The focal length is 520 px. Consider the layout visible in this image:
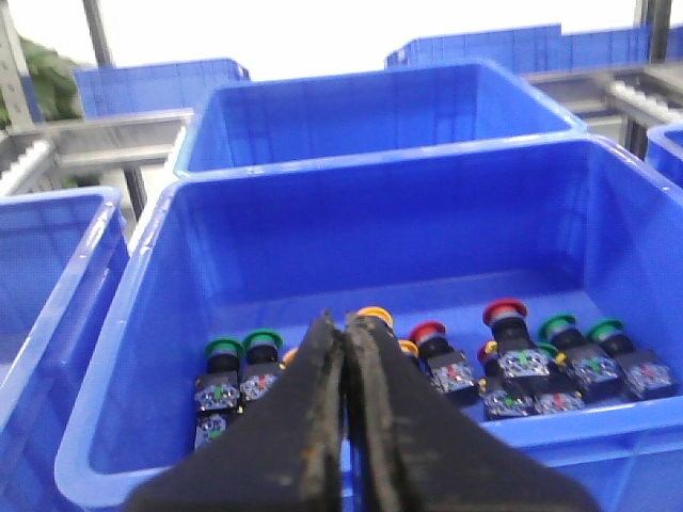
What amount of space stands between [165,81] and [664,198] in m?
1.323

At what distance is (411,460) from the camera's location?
2.55 inches

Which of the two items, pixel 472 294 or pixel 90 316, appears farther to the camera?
pixel 472 294

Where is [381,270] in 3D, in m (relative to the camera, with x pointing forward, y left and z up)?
(0.581, -0.043, -0.042)

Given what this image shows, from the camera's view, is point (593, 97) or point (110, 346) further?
point (593, 97)

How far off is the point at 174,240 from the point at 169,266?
3.2cm

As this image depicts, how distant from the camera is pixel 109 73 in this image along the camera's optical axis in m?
1.426

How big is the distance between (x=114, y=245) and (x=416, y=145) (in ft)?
1.737

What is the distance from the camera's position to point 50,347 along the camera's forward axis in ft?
1.075

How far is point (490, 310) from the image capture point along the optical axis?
18.41 inches

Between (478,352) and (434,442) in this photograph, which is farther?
(478,352)

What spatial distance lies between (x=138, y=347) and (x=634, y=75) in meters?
1.251

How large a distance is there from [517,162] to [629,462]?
31.9 cm

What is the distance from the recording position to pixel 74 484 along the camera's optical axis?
0.242 metres

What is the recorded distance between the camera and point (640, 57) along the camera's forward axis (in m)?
1.945

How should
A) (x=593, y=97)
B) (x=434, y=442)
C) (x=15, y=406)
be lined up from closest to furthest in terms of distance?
(x=434, y=442) < (x=15, y=406) < (x=593, y=97)

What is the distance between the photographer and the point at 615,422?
0.827 feet

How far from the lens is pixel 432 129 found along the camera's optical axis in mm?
844

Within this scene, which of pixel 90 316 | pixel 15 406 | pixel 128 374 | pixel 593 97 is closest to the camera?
pixel 15 406

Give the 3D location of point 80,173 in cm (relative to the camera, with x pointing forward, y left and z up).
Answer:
(114.2, 56.7, 12.8)

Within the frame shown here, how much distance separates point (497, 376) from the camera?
0.447m

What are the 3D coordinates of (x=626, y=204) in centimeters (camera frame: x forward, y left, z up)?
(47.2, -25.5, 2.5)

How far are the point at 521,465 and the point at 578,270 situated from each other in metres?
0.558
